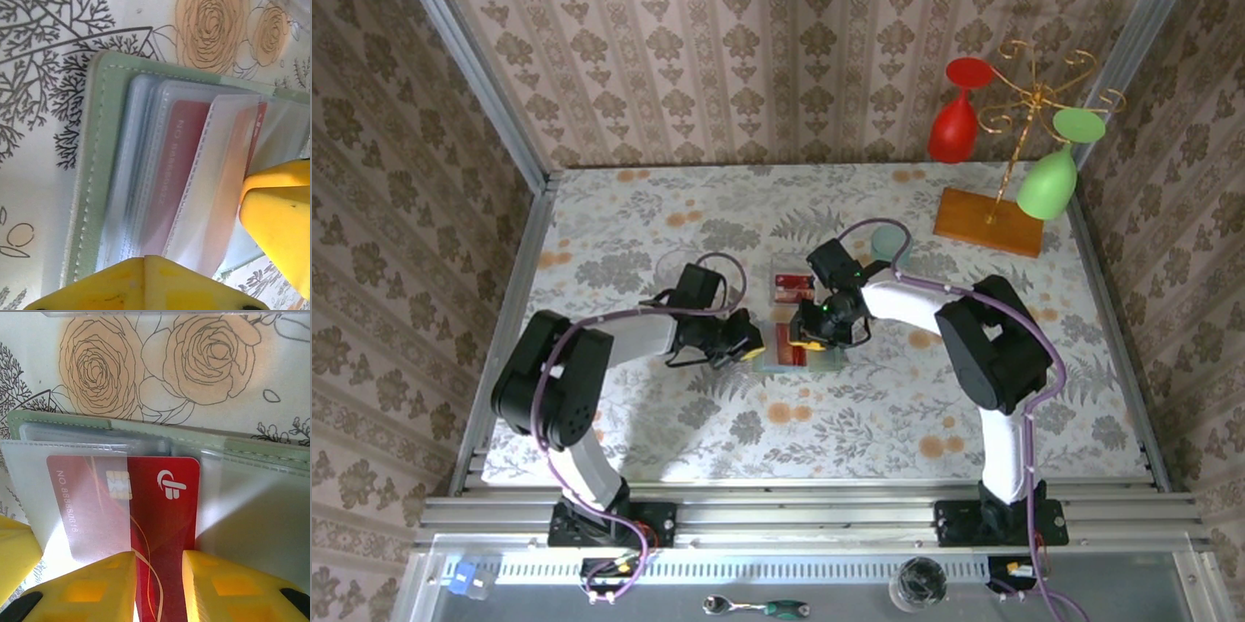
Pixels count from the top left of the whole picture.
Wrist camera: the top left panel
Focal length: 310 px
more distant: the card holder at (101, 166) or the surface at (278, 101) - The surface at (278, 101)
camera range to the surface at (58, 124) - 3.1 inches
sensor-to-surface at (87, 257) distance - 3.8 inches
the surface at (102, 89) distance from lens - 3.2 inches
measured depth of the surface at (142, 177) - 3.6 inches
